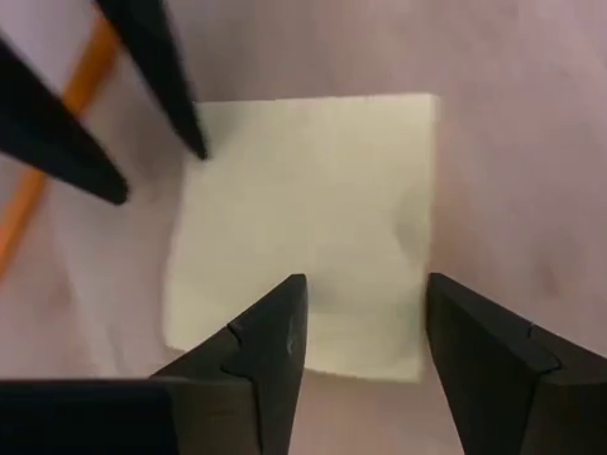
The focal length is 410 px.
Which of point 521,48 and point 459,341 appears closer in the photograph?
point 459,341

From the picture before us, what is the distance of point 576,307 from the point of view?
3.75 inches

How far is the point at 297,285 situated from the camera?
0.318 feet

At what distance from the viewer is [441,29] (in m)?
0.109

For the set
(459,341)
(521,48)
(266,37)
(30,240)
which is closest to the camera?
(459,341)

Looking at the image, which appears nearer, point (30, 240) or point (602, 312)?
point (602, 312)

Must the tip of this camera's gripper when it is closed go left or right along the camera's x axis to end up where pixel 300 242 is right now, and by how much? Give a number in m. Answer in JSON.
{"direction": "left", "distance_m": 0.019}

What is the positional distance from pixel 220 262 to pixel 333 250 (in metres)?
0.035

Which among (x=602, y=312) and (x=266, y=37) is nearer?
(x=602, y=312)

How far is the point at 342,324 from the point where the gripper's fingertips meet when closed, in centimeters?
1.3

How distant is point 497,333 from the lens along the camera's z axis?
2.73 inches

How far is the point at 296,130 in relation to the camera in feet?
0.397

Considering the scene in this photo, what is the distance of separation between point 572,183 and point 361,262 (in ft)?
0.186

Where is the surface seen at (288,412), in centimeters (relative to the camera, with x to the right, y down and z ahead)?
(-0.3, 3.7, 8.4)

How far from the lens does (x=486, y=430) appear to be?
0.072 m

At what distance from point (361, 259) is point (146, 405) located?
82 mm

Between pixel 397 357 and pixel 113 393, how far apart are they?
86 millimetres

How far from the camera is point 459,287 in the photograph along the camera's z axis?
9.3cm

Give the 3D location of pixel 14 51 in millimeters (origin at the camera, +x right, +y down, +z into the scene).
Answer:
(-70, -43, 105)

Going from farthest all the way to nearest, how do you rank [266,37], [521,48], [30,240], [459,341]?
[30,240]
[266,37]
[521,48]
[459,341]

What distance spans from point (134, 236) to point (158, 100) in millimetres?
47

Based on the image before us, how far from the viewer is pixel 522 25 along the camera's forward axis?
0.102m

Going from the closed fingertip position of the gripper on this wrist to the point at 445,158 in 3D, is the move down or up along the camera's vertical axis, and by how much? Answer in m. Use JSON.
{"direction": "up", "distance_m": 0.037}

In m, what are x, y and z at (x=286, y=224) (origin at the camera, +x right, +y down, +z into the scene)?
(-0.005, -0.001, 0.120)

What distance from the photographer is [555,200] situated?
9.8 centimetres

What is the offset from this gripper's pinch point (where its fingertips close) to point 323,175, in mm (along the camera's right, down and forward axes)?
(-13, -33, 9)

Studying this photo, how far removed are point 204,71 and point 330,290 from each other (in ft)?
0.261
